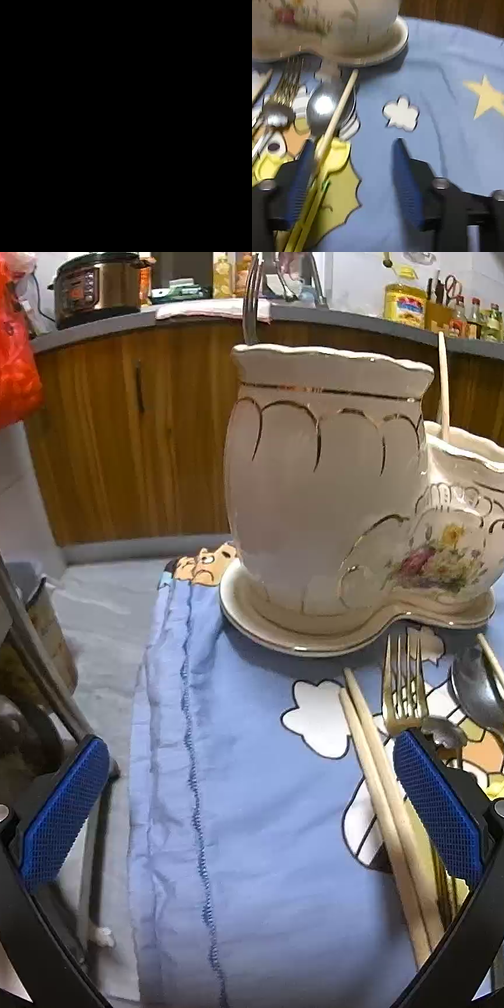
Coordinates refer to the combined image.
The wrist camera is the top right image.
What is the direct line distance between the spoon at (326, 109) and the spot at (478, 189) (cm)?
Approx. 12.9 cm.
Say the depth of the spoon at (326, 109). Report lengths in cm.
Approx. 16.0 cm.
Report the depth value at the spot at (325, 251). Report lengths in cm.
Approx. 11.3 cm.
